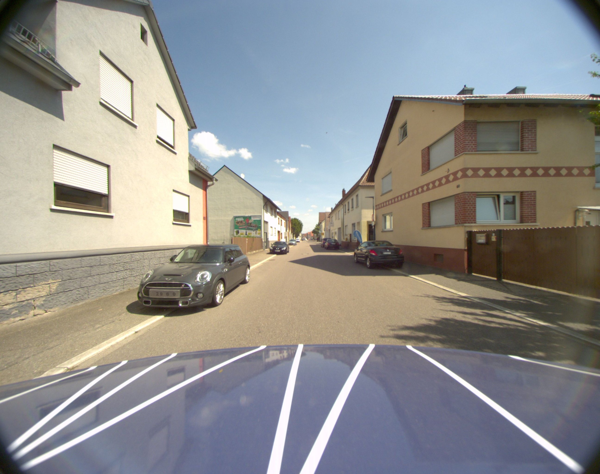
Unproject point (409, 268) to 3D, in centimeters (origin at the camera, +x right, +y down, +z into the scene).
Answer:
(559, 152, 1086)

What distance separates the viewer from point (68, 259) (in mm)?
4650

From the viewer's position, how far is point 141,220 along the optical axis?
22.4ft

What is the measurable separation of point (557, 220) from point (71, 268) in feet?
51.2

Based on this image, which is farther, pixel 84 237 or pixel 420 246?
pixel 420 246

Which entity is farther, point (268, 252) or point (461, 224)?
point (268, 252)

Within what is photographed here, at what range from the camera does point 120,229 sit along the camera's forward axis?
605 centimetres

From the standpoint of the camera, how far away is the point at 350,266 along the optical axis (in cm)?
1243

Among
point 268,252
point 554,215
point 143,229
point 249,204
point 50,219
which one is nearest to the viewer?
point 50,219

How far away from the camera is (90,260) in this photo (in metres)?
5.11

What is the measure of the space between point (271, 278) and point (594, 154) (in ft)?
45.0

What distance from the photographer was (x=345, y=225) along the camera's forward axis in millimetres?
31263

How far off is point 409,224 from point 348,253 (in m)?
10.0

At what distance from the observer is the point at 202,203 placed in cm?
1093

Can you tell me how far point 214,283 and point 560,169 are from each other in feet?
43.1

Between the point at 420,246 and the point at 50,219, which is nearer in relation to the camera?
the point at 50,219

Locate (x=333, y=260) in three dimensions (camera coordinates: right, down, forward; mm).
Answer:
(2448, 1568, 15769)

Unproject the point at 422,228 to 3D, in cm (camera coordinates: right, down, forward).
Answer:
(636, -58, 1109)

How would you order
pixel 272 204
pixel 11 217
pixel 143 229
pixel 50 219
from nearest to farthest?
pixel 11 217
pixel 50 219
pixel 143 229
pixel 272 204

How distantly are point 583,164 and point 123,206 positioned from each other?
54.1ft

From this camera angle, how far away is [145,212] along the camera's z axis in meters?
7.02

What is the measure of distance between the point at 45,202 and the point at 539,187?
15018 mm

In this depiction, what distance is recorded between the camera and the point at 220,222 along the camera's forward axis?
2786 centimetres
